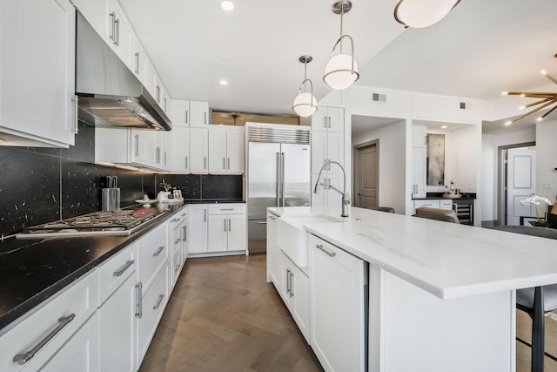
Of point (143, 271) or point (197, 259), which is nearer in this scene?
point (143, 271)

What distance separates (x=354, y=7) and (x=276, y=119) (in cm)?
302

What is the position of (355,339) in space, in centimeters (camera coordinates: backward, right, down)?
(-102, 33, 66)

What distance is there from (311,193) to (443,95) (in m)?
3.50

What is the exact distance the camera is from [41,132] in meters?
1.02

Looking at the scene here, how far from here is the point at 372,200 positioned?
19.0ft

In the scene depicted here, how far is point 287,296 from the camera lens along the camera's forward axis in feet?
6.79

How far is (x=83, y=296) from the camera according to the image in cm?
87

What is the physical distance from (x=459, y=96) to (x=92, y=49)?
6.11 metres

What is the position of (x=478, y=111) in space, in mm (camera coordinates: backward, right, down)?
(-5082, 4281, -1586)

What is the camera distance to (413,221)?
1.77 metres

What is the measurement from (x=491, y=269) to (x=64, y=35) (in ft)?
6.78

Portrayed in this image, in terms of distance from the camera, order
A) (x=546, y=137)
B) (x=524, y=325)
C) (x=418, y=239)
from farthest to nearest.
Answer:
(x=546, y=137), (x=524, y=325), (x=418, y=239)

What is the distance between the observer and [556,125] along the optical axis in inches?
187

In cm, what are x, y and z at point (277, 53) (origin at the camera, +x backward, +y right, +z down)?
(-259, -1, -145)

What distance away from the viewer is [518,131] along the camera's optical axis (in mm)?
5684

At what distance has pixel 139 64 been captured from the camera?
2.34 m

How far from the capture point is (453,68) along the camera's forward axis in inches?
145

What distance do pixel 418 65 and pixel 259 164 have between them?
112 inches

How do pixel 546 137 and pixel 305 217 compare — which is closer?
pixel 305 217

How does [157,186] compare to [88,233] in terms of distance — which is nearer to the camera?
[88,233]

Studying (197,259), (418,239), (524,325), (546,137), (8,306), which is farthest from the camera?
(546,137)

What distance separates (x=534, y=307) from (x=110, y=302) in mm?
1857
